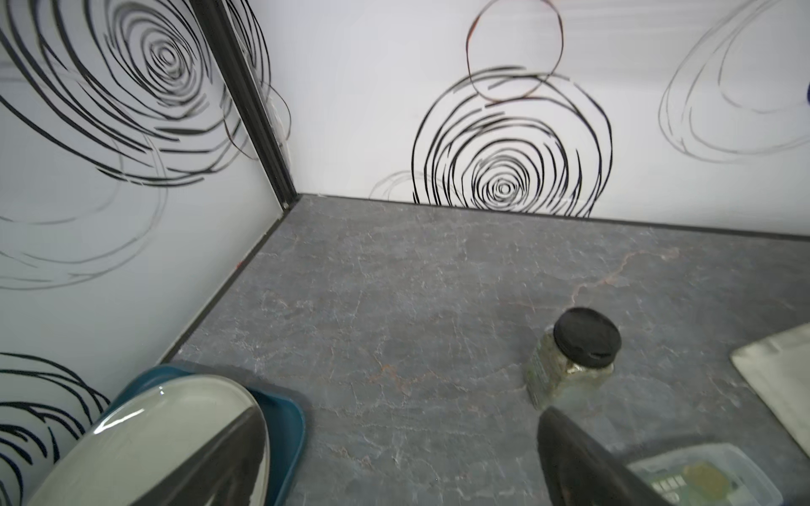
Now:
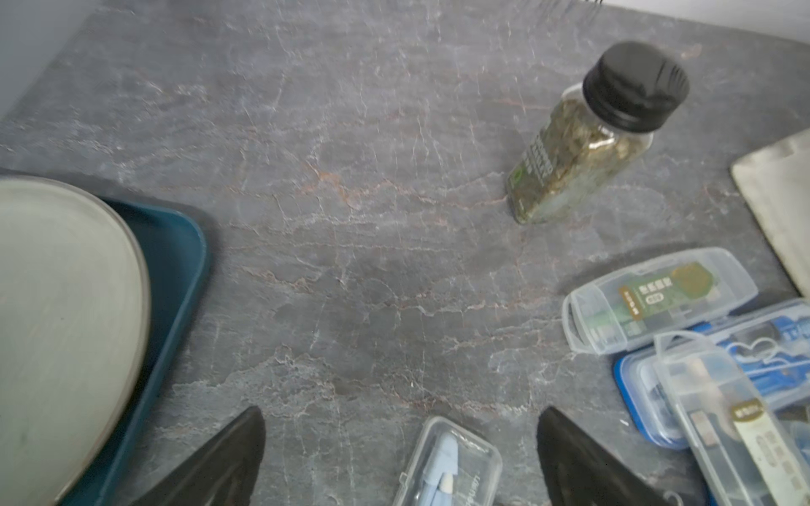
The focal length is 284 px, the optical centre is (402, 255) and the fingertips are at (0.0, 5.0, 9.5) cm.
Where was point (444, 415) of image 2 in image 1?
out of view
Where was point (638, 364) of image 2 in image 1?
out of view
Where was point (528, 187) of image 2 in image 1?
[537, 385]
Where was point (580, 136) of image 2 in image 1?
[560, 362]
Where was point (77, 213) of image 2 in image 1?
[232, 400]
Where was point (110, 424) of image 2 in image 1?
out of view
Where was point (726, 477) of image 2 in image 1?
out of view
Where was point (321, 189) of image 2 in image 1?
[383, 378]
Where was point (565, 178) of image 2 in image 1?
[558, 388]
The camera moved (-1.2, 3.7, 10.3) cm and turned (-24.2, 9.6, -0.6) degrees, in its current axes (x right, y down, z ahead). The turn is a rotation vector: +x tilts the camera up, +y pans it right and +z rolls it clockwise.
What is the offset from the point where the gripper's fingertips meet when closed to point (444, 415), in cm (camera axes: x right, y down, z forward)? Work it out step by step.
Match in image 1: out of view, so can't triangulate
Depth: about 17.4 cm
Right of the camera: about 2.6 cm
Down from the camera: about 9.2 cm
From the fingertips = (right, down, depth) - fingertips = (2.6, 9.2, 17.4) - (0.0, 5.0, 9.5) = (2.6, 4.2, 7.9) cm
Between the fingers? no
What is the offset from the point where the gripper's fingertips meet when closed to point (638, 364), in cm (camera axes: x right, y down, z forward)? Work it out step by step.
Match in image 1: out of view, so can't triangulate
Depth: about 18.0 cm
Right of the camera: about 15.0 cm
Down from the camera: about 6.4 cm
From the fingertips = (right, down, depth) - fingertips = (15.0, 6.4, 18.0) - (0.0, 5.0, 9.5) = (15.0, 1.4, 8.5) cm
Between the fingers? no
